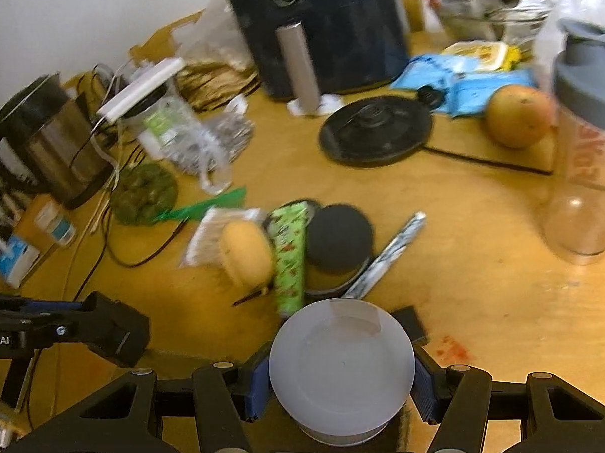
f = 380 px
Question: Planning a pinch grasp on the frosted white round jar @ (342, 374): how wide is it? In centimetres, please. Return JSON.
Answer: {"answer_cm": 4.7}

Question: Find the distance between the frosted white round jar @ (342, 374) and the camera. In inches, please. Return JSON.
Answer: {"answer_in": 4.6}

